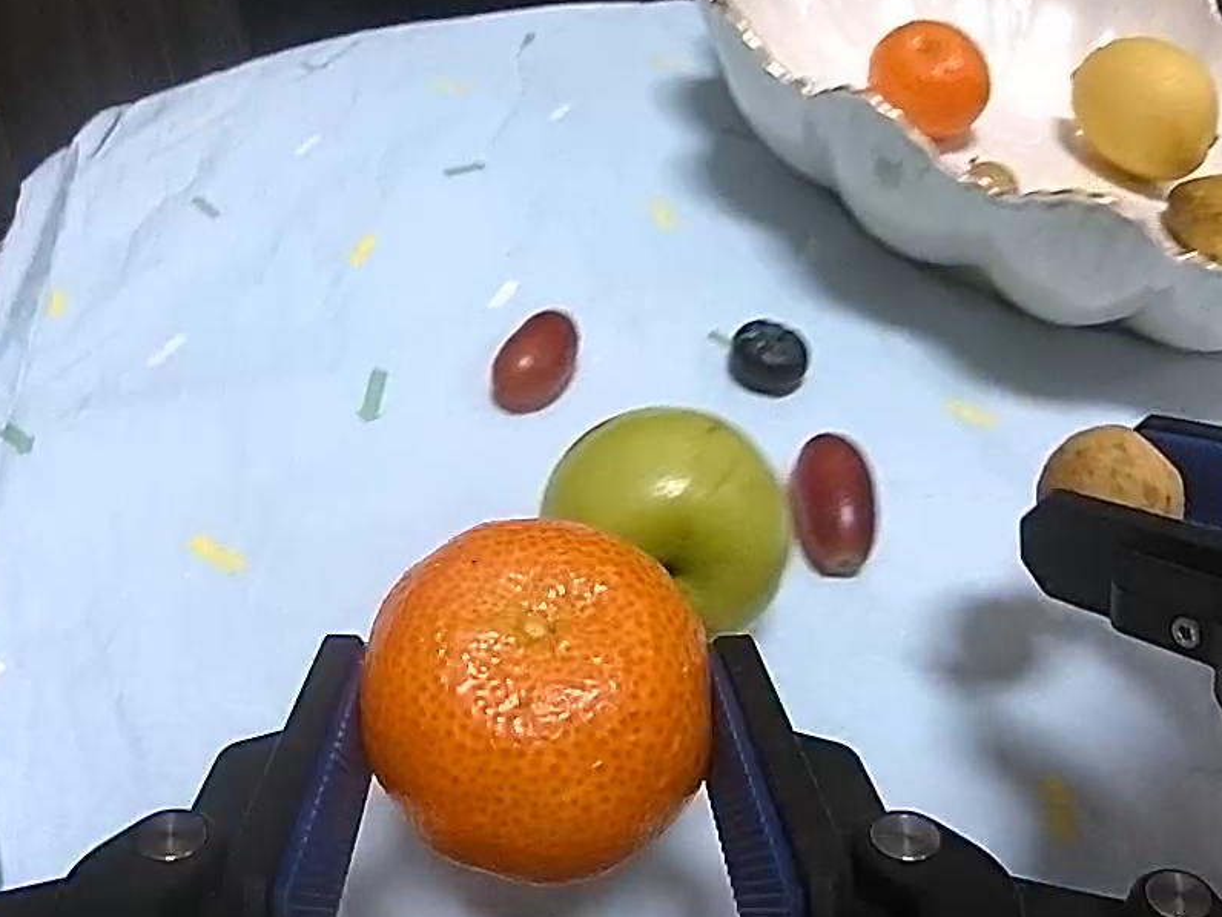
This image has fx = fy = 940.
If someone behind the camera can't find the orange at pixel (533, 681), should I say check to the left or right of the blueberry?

Left.

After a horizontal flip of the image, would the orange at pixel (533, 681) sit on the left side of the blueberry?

No.

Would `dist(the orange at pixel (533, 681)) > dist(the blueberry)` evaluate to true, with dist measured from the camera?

No.

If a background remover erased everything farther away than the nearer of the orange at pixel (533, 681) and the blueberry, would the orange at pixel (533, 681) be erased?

No.

